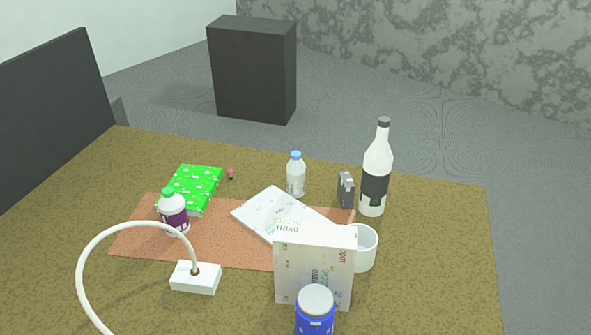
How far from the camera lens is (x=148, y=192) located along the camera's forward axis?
1233mm

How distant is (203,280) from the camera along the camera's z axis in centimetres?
93.3

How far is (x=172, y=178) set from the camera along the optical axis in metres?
1.24

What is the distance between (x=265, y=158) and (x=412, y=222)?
531mm

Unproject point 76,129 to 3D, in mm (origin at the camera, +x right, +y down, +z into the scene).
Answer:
(-750, -130, 1373)

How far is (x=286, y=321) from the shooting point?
890 millimetres

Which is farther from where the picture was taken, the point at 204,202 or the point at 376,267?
the point at 204,202

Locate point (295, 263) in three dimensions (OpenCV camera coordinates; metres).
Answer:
(-0.001, 0.198, 0.831)

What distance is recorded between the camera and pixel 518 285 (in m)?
2.02

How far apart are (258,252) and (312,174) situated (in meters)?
0.36

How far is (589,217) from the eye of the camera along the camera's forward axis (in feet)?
7.88

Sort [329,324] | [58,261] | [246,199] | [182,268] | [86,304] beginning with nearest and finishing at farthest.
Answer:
[86,304], [329,324], [182,268], [58,261], [246,199]

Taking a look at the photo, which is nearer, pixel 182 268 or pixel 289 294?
pixel 289 294

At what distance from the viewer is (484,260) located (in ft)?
3.36

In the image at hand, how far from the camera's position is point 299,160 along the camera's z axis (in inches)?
45.29

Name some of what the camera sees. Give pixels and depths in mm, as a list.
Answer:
- jar (314, 310): 754 mm
- bottle (173, 211): 1032 mm
- box (313, 259): 816 mm

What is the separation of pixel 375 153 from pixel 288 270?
1.258 feet

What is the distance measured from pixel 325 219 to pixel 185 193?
0.42 meters
